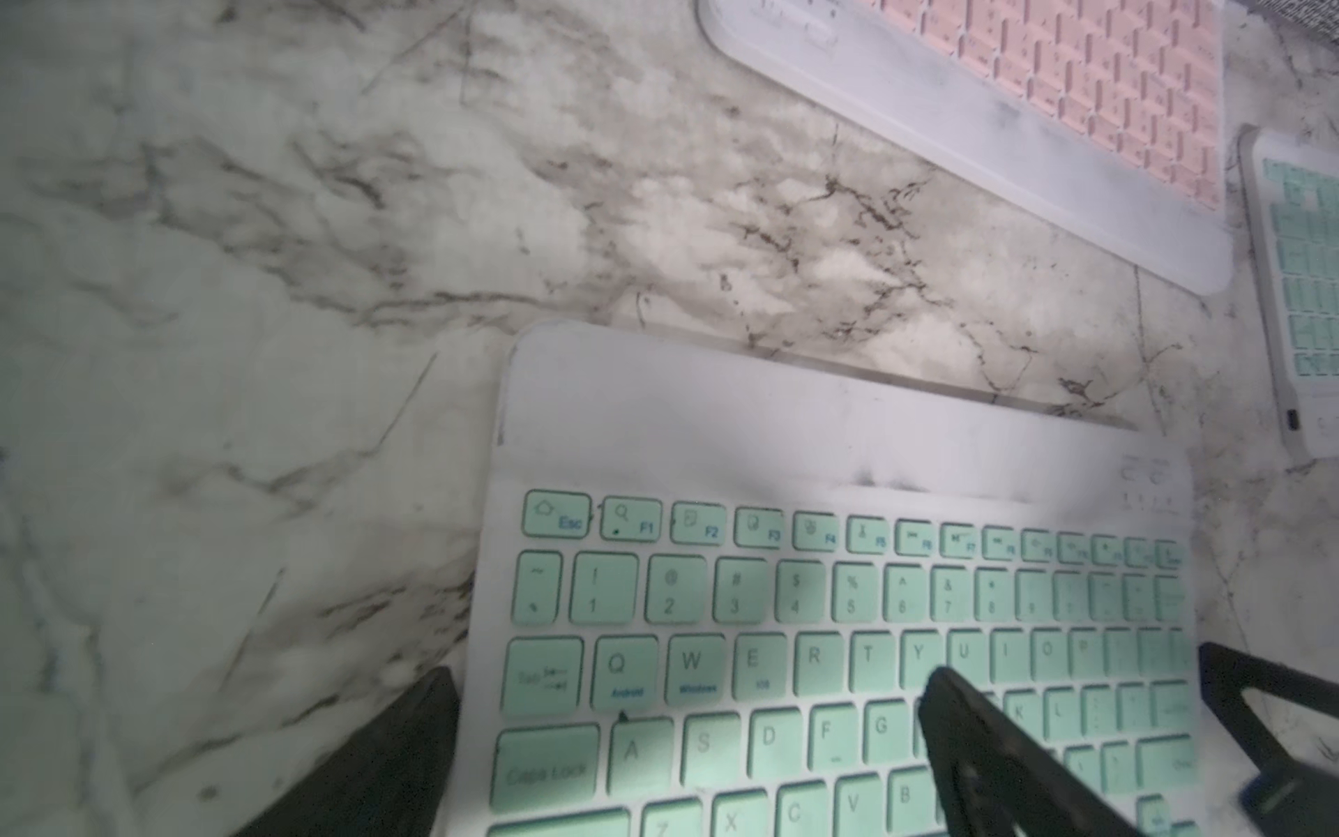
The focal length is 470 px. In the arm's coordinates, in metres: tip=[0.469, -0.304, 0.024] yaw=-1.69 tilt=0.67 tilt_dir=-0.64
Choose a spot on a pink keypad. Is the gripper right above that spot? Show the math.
Pink keypad: at (1113, 65)
Spot straight below the gripper: (669, 673)
Offset right in the image ≈ 0.178 m
Offset up in the image ≈ 0.188 m
Image right, in the arm's axes = (cos(yaw), sin(yaw)) = (cos(-1.69), sin(-1.69)) = (-0.119, -0.993)
Image up, in the arm's axes = (-sin(yaw), cos(yaw)) = (0.993, -0.119)
Move = offset right · image right + offset up · image up = 0.178 · (-0.119, -0.993) + 0.188 · (0.993, -0.119) = (0.166, -0.199) m
Goal = tip + move = (0.469, -0.304) + (0.166, -0.199) = (0.635, -0.503) m
Length of the move = √(0.166² + (-0.199)²) = 0.259 m
Lined up (within 0.02 m)? 0.259 ≥ 0.02, so no
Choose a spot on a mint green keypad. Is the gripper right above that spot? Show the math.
Mint green keypad: at (816, 533)
Spot straight below the gripper: (669, 673)
Offset right in the image ≈ 0.039 m
Offset up in the image ≈ 0.027 m
Image right, in the arm's axes = (cos(yaw), sin(yaw)) = (cos(-1.69), sin(-1.69)) = (-0.119, -0.993)
Image up, in the arm's axes = (-sin(yaw), cos(yaw)) = (0.993, -0.119)
Move = offset right · image right + offset up · image up = 0.039 · (-0.119, -0.993) + 0.027 · (0.993, -0.119) = (0.022, -0.042) m
Goal = tip + move = (0.469, -0.304) + (0.022, -0.042) = (0.491, -0.346) m
Length of the move = √(0.022² + (-0.042)²) = 0.047 m
Lined up (within 0.02 m)? 0.047 ≥ 0.02, so no
